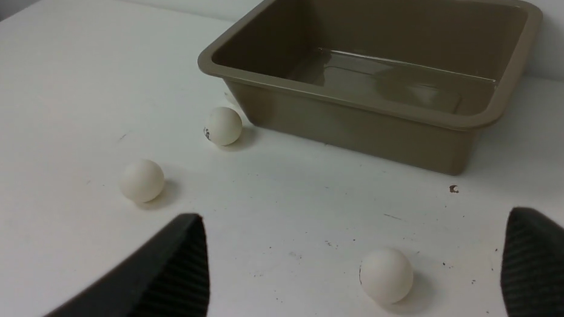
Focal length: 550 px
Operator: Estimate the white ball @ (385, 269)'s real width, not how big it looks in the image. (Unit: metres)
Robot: 0.040 metres
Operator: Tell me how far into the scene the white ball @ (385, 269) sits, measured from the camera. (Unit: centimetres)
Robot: 40.0 centimetres
